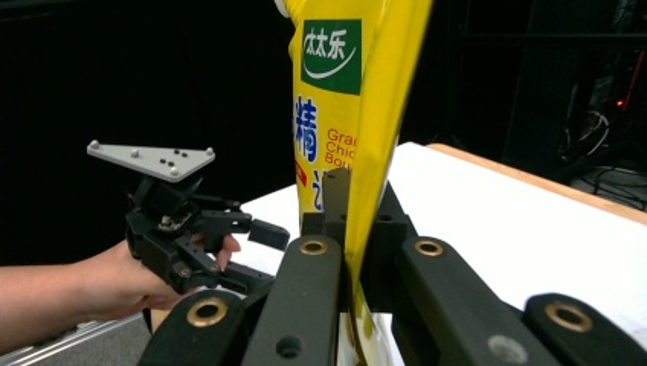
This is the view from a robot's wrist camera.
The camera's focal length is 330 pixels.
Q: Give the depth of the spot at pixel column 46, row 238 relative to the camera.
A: Roughly 89.2 cm
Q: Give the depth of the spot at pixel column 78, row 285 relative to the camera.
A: Roughly 28.4 cm
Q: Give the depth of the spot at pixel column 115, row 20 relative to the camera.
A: Roughly 79.5 cm
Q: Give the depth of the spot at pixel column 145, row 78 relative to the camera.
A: Roughly 86.4 cm
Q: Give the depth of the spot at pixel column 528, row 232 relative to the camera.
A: Roughly 39.4 cm
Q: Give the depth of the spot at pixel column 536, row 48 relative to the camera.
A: Roughly 114.3 cm
